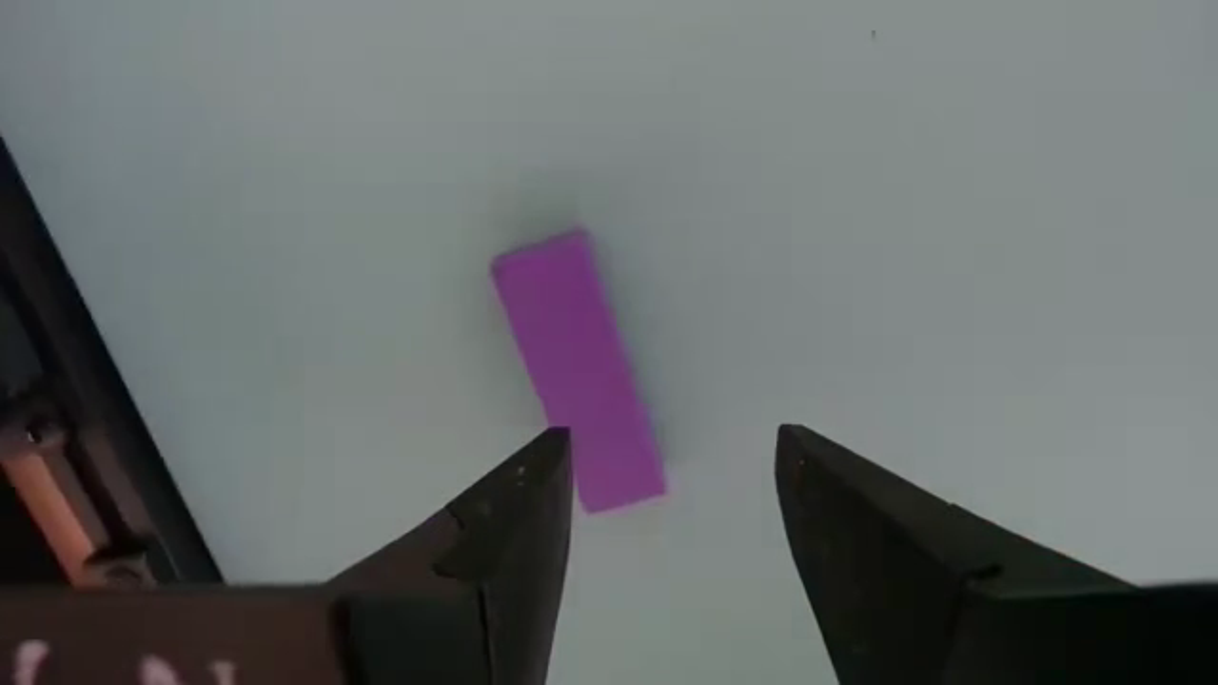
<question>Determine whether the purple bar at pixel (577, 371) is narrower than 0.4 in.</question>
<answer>Nope.</answer>
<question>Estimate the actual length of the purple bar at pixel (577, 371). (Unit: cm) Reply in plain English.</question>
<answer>The real-world length of the purple bar at pixel (577, 371) comes to approximately 7.3 cm.</answer>
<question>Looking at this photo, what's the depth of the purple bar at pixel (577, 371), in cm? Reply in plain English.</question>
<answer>The purple bar at pixel (577, 371) appears at a camera distance of 15.6 cm.</answer>
